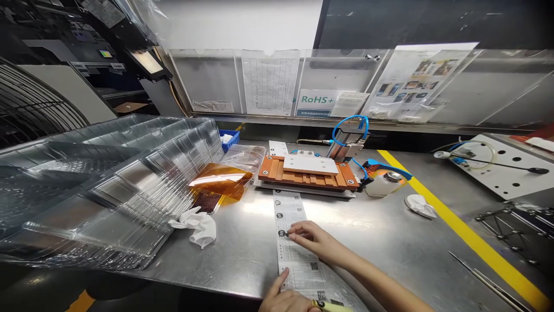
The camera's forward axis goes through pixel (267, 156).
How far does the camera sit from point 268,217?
0.40 m

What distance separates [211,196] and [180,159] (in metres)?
0.20

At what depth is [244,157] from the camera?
572 mm

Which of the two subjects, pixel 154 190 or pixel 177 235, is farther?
pixel 177 235

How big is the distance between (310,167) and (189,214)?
0.38 m

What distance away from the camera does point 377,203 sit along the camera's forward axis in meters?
0.46

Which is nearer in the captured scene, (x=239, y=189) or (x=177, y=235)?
(x=177, y=235)

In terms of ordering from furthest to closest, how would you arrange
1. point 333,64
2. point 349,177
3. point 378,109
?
point 378,109, point 333,64, point 349,177

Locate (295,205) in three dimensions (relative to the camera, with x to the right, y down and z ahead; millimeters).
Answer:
(88, 205, 431)

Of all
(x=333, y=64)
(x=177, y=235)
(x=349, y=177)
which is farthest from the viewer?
(x=333, y=64)

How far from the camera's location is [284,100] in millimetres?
591

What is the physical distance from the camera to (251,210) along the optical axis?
42.0cm

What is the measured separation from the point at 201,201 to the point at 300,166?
1.172 feet

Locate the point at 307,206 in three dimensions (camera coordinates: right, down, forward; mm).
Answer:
(127, 211, 438)

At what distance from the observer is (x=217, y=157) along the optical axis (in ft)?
1.82

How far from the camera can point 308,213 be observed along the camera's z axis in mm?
414

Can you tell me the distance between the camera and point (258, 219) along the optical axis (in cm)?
39.3

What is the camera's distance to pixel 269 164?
1.542 feet

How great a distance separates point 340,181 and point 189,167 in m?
0.45

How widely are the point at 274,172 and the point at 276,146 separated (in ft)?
1.04

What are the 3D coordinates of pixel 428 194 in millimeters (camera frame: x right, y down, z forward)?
(578, 179, 492)

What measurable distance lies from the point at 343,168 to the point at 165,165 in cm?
51.5
